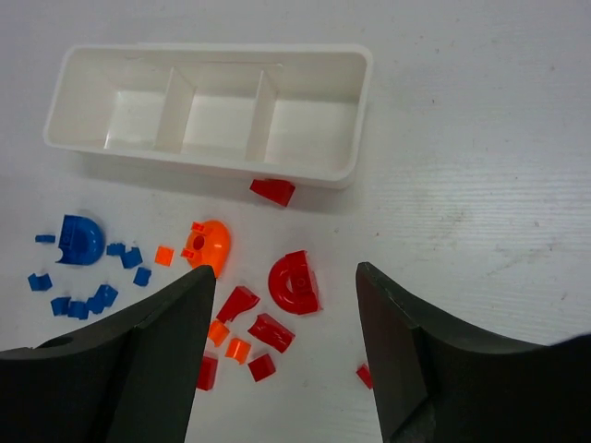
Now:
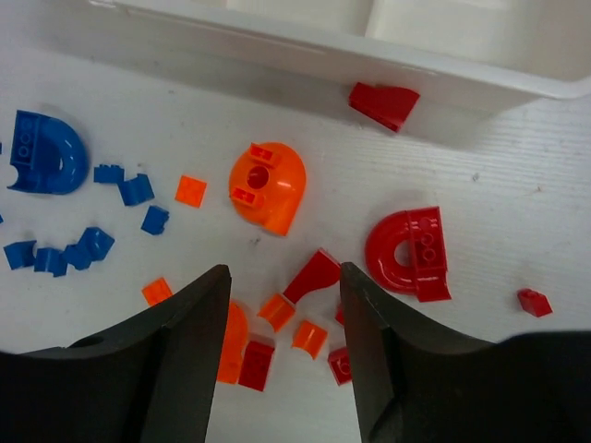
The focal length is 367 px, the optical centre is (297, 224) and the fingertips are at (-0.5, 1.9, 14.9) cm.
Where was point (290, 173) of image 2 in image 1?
[219, 238]
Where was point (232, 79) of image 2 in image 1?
[187, 185]
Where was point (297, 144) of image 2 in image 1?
[227, 220]
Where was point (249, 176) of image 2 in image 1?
[194, 242]
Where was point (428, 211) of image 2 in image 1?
[299, 254]
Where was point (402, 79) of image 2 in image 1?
[278, 177]
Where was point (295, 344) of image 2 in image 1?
[227, 355]
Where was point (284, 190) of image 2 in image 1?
[216, 249]
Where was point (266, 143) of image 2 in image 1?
[207, 221]
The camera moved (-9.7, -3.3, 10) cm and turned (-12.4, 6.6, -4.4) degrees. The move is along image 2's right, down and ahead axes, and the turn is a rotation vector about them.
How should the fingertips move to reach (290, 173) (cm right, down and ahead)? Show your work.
Match in image 1: (219, 238)
Lens distortion: small
Without the rotation = (219, 238) rotated by (12.4, -6.6, 4.4) degrees = (174, 149)
Disparity in x = 174 − 290 = -116 px
Pixels from centre = 174 − 297 = -123 px
Depth = (focal length × move right − pixels from centre × move ahead) / disparity = (367 × (-9.7) − (-123) × 10) / (-116) = (-3559.9 − (-1230)) / (-116) = -2329.9 / (-116) = 20.1 cm
Right of the camera = (x − centre x) × depth / focal length = (290 − 297) × 20.1 / 367 = -0.4 cm
Down from the camera = (y − centre y) × depth / focal length = (173 − 224) × 20.1 / 367 = -2.8 cm
Offset = (right, down, depth) − fingertips = (-0.4, -2.8, 20.1) − (-0.5, 1.9, 14.9) = (0.1, -4.7, 5.2) cm
Between the fingers? no
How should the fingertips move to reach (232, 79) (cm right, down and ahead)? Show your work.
Match in image 1: (187, 185)
Lens distortion: small
Without the rotation = (187, 185) rotated by (12.4, -6.6, 4.4) degrees = (139, 87)
Disparity in x = 139 − 232 = -93 px
Pixels from centre = 139 − 297 = -158 px
Depth = (focal length × move right − pixels from centre × move ahead) / disparity = (367 × (-9.7) − (-158) × 10) / (-93) = (-3559.9 − (-1580)) / (-93) = -1979.9 / (-93) = 21.3 cm
Right of the camera = (x − centre x) × depth / focal length = (232 − 297) × 21.3 / 367 = -3.8 cm
Down from the camera = (y − centre y) × depth / focal length = (79 − 224) × 21.3 / 367 = -8.4 cm
Offset = (right, down, depth) − fingertips = (-3.8, -8.4, 21.3) − (-0.5, 1.9, 14.9) = (-3.3, -10.3, 6.4) cm
Between the fingers? no
